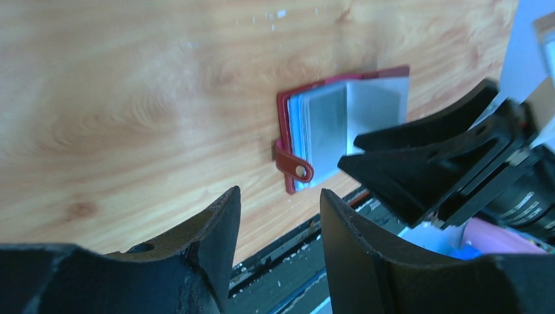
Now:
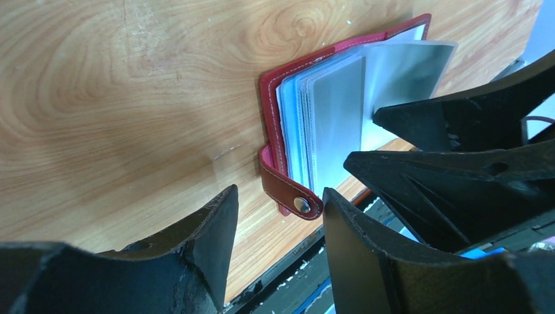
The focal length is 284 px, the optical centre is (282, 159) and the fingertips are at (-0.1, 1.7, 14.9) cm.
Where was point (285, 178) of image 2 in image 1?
[291, 155]
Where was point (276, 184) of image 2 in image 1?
[285, 161]
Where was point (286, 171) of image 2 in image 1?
[291, 153]
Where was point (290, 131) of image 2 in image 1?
[295, 129]
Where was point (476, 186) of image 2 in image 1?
[421, 168]
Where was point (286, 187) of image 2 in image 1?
[291, 161]
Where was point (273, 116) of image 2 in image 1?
[284, 119]
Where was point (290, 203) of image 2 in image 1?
[293, 171]
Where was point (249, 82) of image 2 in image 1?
[270, 97]
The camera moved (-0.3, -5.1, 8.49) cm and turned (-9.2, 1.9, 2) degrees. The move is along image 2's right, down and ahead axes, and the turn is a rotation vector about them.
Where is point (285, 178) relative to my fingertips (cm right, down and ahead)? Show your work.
Same point in image 1: (291, 155)
Lens distortion: small
Without the rotation = (291, 155) rotated by (9.2, -1.9, -2) degrees = (281, 109)
Shift in y = 109 - 178 = -69 px
Pixels from centre = 109 - 159 = -50 px
Depth = (focal length * move down - pixels from centre * move ahead) / shift = (284 * (-5.1) - (-50) * 8.49) / (-69) = (-1448.4 - (-424.5)) / (-69) = -1023.9 / (-69) = 14.8 cm
Right of the camera = (x - centre x) * depth / focal length = (285 - 282) * 14.8 / 284 = 0.2 cm
Down from the camera = (y - centre y) * depth / focal length = (178 - 159) * 14.8 / 284 = 1.0 cm
Offset = (right, down, depth) - fingertips = (0.2, 1.0, 14.8) - (-0.1, 1.7, 14.9) = (0.3, -0.7, -0.1) cm
Between the fingers? maybe
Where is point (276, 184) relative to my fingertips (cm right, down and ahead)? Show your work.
Same point in image 1: (285, 161)
Lens distortion: small
Without the rotation = (285, 161) rotated by (9.2, -1.9, -2) degrees = (275, 115)
Shift in y = 115 - 184 = -69 px
Pixels from centre = 115 - 159 = -44 px
Depth = (focal length * move down - pixels from centre * move ahead) / shift = (284 * (-5.1) - (-44) * 8.49) / (-69) = (-1448.4 - (-373.56)) / (-69) = -1074.84 / (-69) = 15.6 cm
Right of the camera = (x - centre x) * depth / focal length = (276 - 282) * 15.6 / 284 = -0.3 cm
Down from the camera = (y - centre y) * depth / focal length = (184 - 159) * 15.6 / 284 = 1.4 cm
Offset = (right, down, depth) - fingertips = (-0.3, 1.4, 15.6) - (-0.1, 1.7, 14.9) = (-0.2, -0.3, 0.7) cm
Between the fingers? maybe
